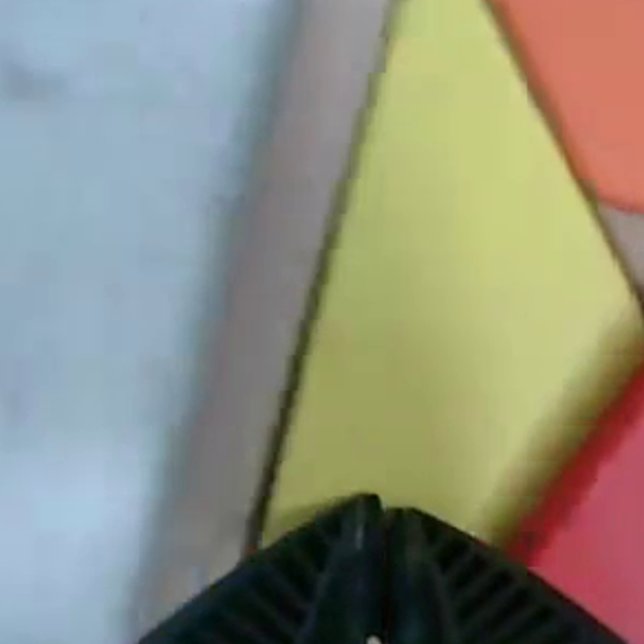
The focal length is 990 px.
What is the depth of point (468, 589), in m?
0.109
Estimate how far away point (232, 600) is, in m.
0.107
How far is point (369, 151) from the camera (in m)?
0.109
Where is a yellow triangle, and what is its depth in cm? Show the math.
Pixel: (477, 329)
Edges: (340, 222), (637, 301)
Apparent span = √((637 − 340)² + (301 − 222)²) = 307 px
Physical span ≈ 3.5 cm
Distance from the camera = focal length × physical span ÷ apparent span = 990 × 3.5 ÷ 307 = 11.3 cm
